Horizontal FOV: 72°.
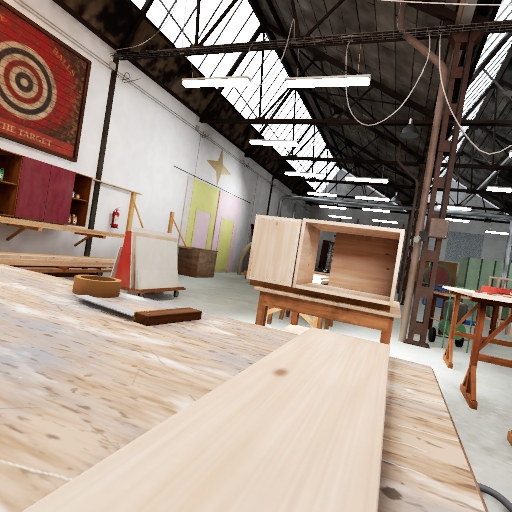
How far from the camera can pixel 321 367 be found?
448 mm

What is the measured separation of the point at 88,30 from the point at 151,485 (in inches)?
351.47

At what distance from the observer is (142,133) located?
29.166 feet

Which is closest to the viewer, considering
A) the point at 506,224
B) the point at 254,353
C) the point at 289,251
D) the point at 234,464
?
the point at 234,464

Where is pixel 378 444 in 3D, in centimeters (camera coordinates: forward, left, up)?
(27.2, -9.4, -14.5)

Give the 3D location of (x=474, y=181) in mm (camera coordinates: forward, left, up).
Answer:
(20411, -12580, 4289)

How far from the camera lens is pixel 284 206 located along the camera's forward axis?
2008.9 cm

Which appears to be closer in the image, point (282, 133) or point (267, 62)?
point (267, 62)

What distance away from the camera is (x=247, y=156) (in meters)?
14.319

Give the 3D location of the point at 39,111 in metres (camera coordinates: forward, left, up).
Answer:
(6.361, 3.885, 2.593)

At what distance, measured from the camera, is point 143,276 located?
17.776 feet

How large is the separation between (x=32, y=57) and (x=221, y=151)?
7025 mm

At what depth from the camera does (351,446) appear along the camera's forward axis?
0.263 meters

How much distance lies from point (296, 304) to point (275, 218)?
72.5 cm

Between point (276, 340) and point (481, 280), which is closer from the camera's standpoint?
point (276, 340)

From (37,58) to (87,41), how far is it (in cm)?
131.3

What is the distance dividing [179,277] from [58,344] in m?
9.416

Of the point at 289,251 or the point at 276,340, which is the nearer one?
the point at 276,340

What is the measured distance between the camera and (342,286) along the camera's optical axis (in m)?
3.263

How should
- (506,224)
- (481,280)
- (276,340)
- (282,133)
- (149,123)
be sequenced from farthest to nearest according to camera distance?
(506,224), (481,280), (282,133), (149,123), (276,340)

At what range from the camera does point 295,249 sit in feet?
9.398

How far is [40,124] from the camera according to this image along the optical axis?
6.413m

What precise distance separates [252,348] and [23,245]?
24.028 feet
